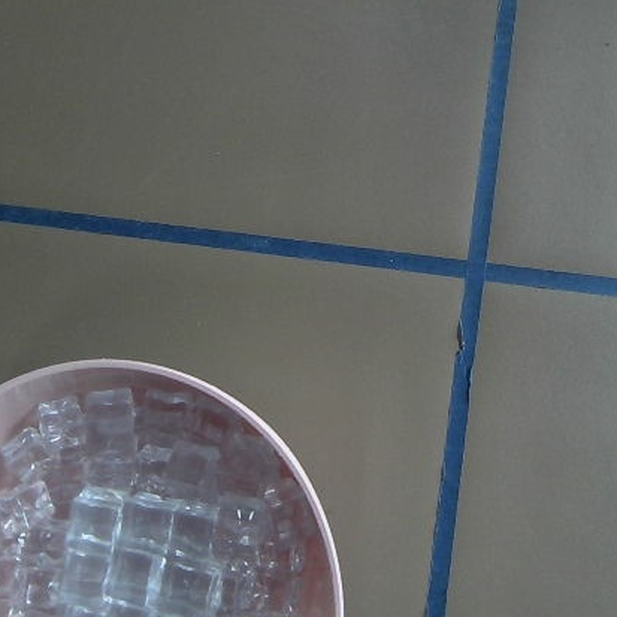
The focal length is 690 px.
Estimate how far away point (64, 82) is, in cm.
41.0
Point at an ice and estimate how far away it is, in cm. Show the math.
Position in the image: (190, 587)
Endpoints: (159, 586), (220, 589)
Size in the image = √((220 − 159)² + (589 − 586)²) = 61 px
Actual size ≈ 2.8 cm
Depth = focal length × actual size / size in the image = 690 × 2.8 / 61 = 31.7 cm
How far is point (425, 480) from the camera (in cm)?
37.2
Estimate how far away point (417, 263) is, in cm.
38.4
